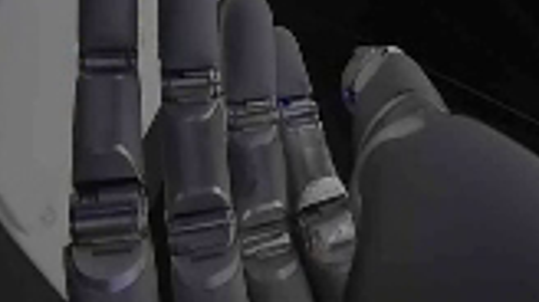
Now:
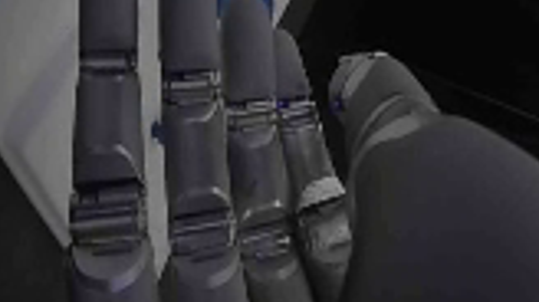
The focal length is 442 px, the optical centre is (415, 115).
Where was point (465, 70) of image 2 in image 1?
[421, 45]
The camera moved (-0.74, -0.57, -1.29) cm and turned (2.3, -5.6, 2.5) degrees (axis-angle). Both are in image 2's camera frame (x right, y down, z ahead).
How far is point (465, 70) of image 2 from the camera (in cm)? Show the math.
Same point in image 1: (421, 45)
Lens distortion: too large to triangulate
Depth by eye ≈ 97.2 cm
